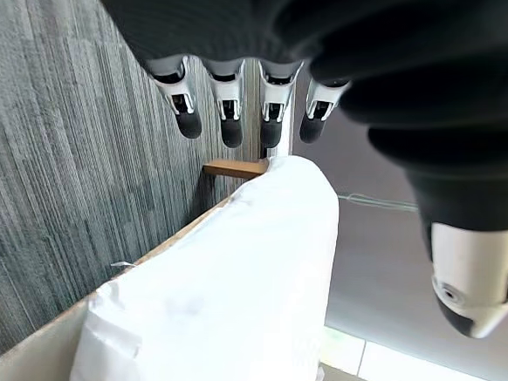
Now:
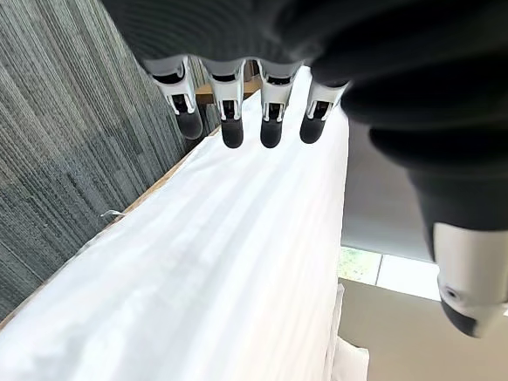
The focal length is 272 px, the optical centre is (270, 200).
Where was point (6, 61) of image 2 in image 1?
[67, 124]
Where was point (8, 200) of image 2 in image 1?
[28, 237]
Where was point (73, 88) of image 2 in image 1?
[112, 150]
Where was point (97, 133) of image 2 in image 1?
[120, 189]
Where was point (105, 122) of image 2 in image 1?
[129, 180]
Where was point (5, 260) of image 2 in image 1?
[5, 293]
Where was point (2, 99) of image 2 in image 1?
[54, 152]
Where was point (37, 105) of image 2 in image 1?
[80, 161]
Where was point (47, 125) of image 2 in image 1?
[83, 177]
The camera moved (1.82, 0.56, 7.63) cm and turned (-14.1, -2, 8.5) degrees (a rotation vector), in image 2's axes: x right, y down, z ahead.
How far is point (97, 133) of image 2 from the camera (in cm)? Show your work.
In image 1: (120, 189)
Lens distortion: small
Without the rotation = (120, 189) rotated by (14.1, 2, -8.5) degrees = (123, 143)
Parallax in x = 123 - 97 = 26 px
Pixels from centre = 123 - 270 = -147 px
Depth = (focal length * move right - pixels from centre * move ahead) / parallax = (272 * 1.82 - (-147) * 7.63) / 26 = (495.04 - (-1121.61)) / 26 = 1616.65 / 26 = 62.2 cm
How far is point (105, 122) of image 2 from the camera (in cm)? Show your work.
In image 1: (129, 180)
Lens distortion: small
Without the rotation = (129, 180) rotated by (14.1, 2, -8.5) degrees = (129, 133)
Parallax in x = 129 - 105 = 24 px
Pixels from centre = 129 - 270 = -141 px
Depth = (focal length * move right - pixels from centre * move ahead) / parallax = (272 * 1.82 - (-141) * 7.63) / 24 = (495.04 - (-1075.83)) / 24 = 1570.87 / 24 = 65.5 cm
